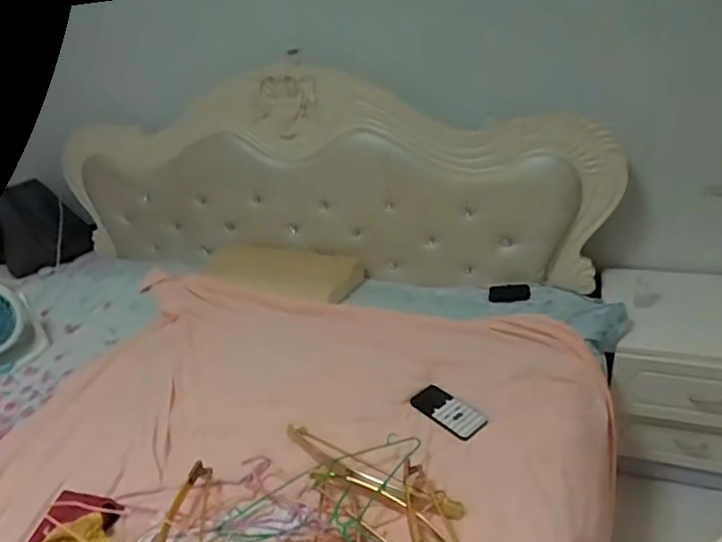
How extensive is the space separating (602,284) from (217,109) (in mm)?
1101

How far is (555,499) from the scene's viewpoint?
1.029 m

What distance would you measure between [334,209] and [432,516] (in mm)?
865

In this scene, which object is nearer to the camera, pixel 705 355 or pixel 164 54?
pixel 705 355

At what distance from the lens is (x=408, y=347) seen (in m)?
1.254

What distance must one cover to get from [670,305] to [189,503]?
1.132 m

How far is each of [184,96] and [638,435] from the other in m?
1.465

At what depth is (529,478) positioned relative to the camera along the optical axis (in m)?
1.033

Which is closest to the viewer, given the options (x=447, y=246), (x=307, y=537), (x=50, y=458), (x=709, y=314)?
(x=307, y=537)

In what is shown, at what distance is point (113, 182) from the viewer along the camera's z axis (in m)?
1.745

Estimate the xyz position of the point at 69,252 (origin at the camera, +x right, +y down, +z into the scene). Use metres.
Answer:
(-0.970, -0.061, 1.906)

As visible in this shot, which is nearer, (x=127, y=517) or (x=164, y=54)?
(x=127, y=517)

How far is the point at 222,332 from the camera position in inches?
54.17

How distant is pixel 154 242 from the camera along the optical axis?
1795 mm

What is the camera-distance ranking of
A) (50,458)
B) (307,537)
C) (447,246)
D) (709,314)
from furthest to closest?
(447,246)
(709,314)
(50,458)
(307,537)

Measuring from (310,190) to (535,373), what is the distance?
755 millimetres

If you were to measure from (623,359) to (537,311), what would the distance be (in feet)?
0.692

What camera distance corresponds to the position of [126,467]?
1.097 meters

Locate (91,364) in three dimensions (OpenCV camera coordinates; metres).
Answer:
(-0.658, 0.227, 1.395)

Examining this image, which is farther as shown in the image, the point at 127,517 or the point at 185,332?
the point at 185,332

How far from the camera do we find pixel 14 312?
4.585 ft

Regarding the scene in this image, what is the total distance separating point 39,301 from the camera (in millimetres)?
1584

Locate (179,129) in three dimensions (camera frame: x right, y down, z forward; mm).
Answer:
(-520, -405, 1640)
